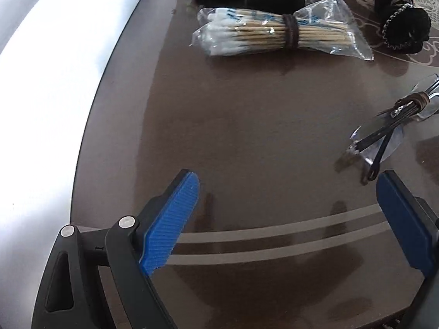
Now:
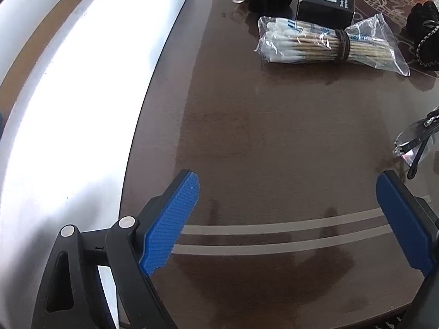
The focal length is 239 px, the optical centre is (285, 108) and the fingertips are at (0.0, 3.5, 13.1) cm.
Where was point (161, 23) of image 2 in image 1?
[111, 25]
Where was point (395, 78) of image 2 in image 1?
[361, 64]
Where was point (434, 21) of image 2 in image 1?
out of view
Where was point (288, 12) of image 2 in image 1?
[241, 2]
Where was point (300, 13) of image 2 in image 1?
[249, 1]
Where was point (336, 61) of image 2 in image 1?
[285, 49]
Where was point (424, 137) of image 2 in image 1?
[387, 130]
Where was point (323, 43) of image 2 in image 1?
[266, 30]
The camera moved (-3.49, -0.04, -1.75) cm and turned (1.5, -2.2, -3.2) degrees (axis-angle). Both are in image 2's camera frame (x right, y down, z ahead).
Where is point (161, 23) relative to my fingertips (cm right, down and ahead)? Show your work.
Same point in image 1: (111, 25)
Lens distortion: too large to triangulate
Depth: about 19.7 cm
Right of the camera: about -11.9 cm
Down from the camera: about -8.1 cm
From the fingertips = (right, down, depth) - fingertips = (-11.9, -8.1, 19.7) - (0.0, 3.5, 13.1) = (-11.9, -11.6, 6.6) cm
Would closing now pinch that exact spot? no
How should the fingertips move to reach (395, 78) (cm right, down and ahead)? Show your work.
Same point in image 1: (361, 64)
Lens distortion: too large to triangulate
Depth: about 21.9 cm
Right of the camera: about 10.9 cm
Down from the camera: about -3.0 cm
From the fingertips = (right, down, depth) - fingertips = (10.9, -3.0, 21.9) - (0.0, 3.5, 13.1) = (10.9, -6.5, 8.8) cm
Would closing now pinch that exact spot? no
